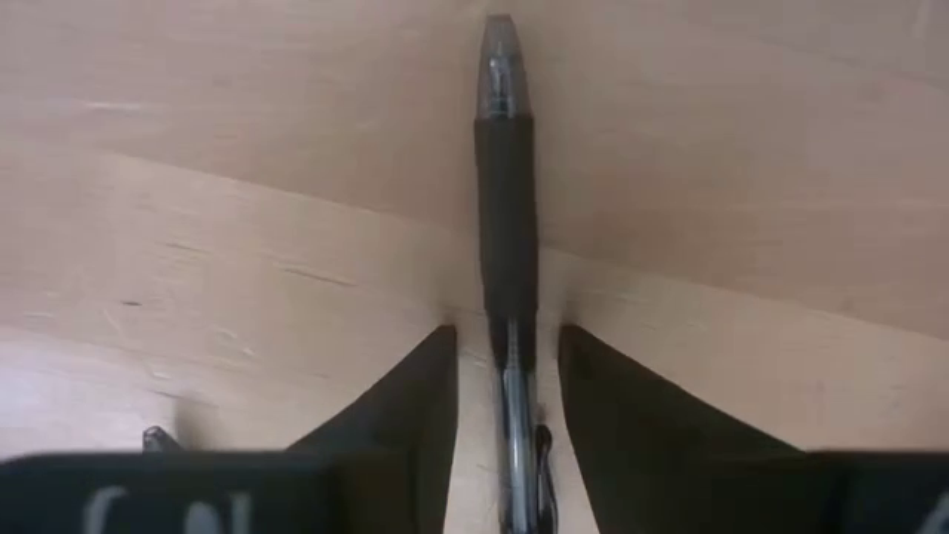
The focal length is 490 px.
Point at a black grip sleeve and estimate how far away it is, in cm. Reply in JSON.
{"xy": [501, 134], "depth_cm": 8.0}
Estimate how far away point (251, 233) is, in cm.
9.4
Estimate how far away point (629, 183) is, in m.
0.089
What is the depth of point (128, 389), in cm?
11.0
